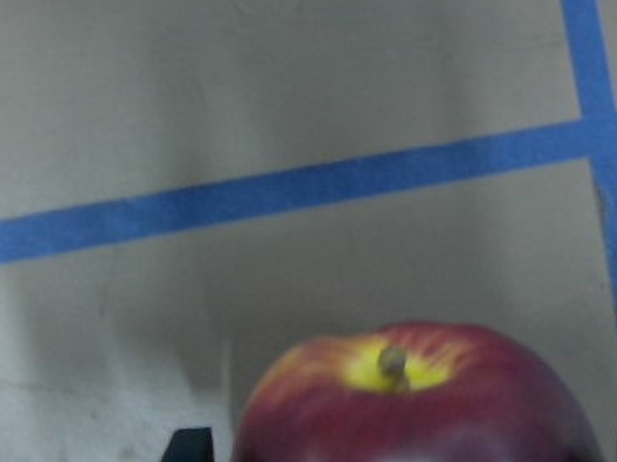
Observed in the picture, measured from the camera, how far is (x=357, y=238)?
188mm

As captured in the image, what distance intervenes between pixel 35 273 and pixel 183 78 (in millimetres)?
56

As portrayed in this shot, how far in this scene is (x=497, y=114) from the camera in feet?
0.623

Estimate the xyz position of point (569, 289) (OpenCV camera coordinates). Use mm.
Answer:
(67, 15, 196)

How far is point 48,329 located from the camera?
0.594 feet

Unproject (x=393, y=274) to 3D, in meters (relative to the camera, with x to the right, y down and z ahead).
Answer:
(0.021, 0.011, 0.190)

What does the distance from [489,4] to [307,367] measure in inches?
3.99

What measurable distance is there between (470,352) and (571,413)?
27 mm

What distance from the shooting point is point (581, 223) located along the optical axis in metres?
0.195

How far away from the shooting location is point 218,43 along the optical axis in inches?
7.10

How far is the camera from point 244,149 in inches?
7.21

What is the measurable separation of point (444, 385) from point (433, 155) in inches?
2.52

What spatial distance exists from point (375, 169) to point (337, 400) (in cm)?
6.6

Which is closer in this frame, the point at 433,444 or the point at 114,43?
the point at 433,444

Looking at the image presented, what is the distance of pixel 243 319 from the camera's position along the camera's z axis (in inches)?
7.33

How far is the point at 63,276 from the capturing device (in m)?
0.180

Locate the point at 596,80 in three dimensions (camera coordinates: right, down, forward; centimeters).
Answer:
(7.5, -3.9, 19.2)

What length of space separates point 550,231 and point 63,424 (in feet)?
0.416

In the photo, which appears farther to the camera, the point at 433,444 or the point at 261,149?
the point at 261,149

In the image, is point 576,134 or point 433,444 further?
point 576,134

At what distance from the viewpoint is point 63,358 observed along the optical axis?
0.597 feet
